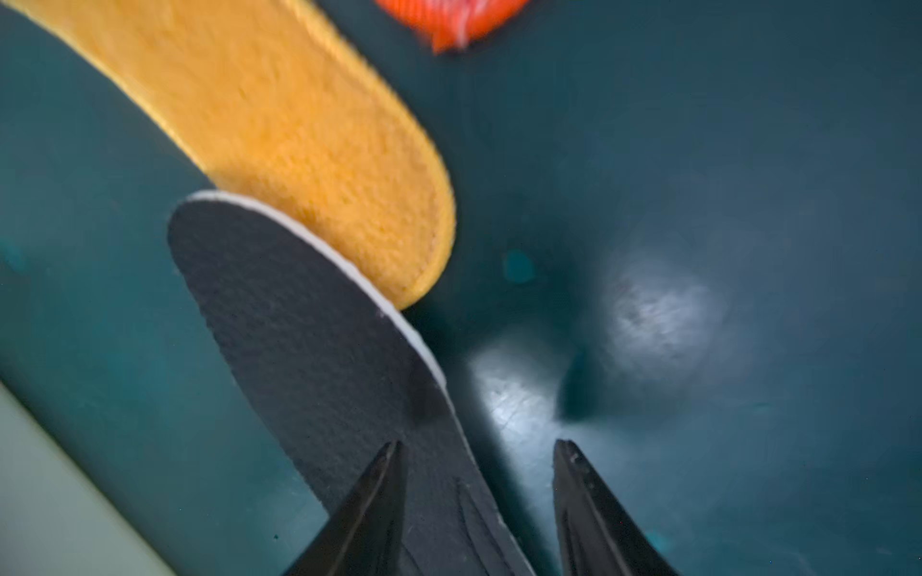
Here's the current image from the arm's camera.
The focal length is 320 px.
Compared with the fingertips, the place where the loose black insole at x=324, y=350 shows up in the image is higher.
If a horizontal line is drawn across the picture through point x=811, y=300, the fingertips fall below it.
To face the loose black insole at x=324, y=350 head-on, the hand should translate 5.3 cm to the left and 2.0 cm up.
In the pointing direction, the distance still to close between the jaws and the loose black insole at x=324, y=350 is 2.5 cm.
